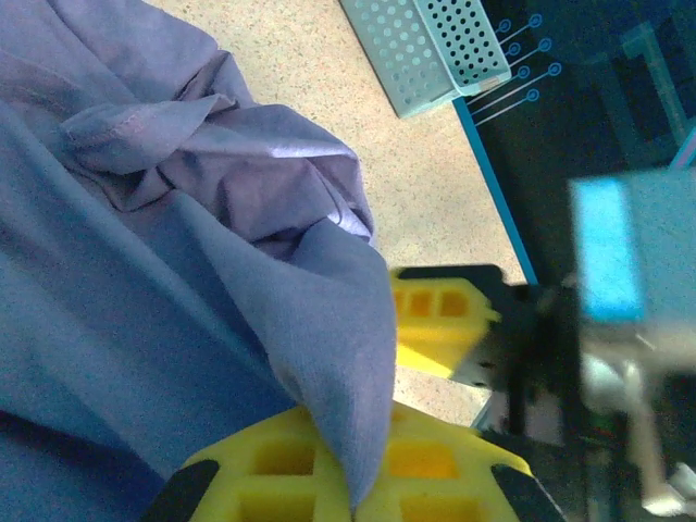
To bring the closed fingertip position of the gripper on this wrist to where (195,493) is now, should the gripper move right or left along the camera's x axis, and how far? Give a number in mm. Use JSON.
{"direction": "left", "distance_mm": 22}

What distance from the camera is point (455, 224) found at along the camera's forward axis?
539mm

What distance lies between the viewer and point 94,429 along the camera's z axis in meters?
0.144

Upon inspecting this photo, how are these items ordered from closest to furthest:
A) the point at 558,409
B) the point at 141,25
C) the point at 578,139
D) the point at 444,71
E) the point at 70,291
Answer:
the point at 558,409 → the point at 70,291 → the point at 141,25 → the point at 444,71 → the point at 578,139

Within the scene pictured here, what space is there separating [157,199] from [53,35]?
123mm

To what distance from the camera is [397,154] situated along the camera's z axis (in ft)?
1.603

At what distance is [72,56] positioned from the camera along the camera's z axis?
24.0cm

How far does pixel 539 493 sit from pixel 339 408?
3.1cm

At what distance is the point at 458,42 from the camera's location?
61.1 centimetres

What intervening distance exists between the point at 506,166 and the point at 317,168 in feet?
1.717

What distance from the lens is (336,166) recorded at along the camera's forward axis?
243mm

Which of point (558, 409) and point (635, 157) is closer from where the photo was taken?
point (558, 409)

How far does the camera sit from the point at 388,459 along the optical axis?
0.068 metres

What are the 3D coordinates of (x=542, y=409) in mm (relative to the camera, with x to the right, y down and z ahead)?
(62, 47, 133)

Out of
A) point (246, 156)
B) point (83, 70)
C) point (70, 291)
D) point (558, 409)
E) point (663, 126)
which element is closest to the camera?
point (558, 409)

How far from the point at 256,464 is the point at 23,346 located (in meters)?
0.122

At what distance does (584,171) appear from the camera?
2.003 ft

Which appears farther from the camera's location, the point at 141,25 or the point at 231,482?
the point at 141,25

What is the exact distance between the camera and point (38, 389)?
0.463ft

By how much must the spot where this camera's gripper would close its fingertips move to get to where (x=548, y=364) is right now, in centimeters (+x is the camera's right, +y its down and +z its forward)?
(6.3, -0.1, 4.2)

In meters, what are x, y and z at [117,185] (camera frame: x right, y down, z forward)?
(-0.115, -0.038, 0.211)

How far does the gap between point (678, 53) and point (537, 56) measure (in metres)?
0.164

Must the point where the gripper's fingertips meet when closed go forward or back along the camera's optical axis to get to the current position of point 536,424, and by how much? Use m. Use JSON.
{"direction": "forward", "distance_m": 0.042}

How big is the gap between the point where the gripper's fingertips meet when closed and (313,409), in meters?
0.024

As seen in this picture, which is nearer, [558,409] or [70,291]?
[558,409]

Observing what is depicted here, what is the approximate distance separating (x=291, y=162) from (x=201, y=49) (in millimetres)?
130

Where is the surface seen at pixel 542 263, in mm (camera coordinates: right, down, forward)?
(316, 5, 687)
